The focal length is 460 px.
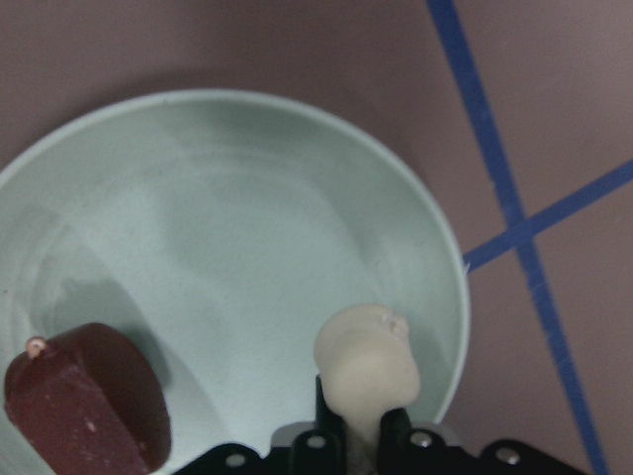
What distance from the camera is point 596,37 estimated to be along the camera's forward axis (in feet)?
0.612

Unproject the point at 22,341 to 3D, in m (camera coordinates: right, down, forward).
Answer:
(-0.117, 0.041, 0.179)

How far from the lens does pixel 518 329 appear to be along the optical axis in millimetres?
227

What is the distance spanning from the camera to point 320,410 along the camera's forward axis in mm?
132

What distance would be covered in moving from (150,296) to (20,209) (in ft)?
0.185

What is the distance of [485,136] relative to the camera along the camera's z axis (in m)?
0.192

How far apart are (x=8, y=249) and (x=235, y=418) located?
117 mm

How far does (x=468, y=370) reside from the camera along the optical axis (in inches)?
9.06

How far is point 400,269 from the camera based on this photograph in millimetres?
196

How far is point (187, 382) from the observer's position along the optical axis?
0.659 ft

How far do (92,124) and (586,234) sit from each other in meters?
0.213

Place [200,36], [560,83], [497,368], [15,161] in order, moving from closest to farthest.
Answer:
[15,161] → [200,36] → [560,83] → [497,368]

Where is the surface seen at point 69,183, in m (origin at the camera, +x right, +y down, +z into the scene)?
(-0.088, -0.019, 0.160)

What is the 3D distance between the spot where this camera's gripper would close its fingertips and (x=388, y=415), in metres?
0.033

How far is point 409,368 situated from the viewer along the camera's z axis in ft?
0.443

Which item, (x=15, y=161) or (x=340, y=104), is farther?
(x=340, y=104)

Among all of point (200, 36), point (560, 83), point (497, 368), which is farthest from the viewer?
point (497, 368)

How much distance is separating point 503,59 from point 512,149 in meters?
0.037

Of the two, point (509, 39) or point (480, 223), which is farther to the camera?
point (480, 223)

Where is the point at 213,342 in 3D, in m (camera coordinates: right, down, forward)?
(-0.046, 0.046, 0.197)

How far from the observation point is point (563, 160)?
202mm

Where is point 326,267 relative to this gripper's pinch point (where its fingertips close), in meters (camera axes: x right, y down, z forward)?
(-0.009, -0.045, 0.035)

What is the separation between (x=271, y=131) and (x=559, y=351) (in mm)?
186

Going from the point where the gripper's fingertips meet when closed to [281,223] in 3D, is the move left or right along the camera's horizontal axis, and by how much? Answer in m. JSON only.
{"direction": "left", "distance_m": 0.028}

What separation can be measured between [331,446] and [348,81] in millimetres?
128

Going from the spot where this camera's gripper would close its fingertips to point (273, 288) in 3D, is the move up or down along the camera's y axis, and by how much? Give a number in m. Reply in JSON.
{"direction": "up", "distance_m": 0.036}

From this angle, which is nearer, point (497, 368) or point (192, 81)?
point (192, 81)
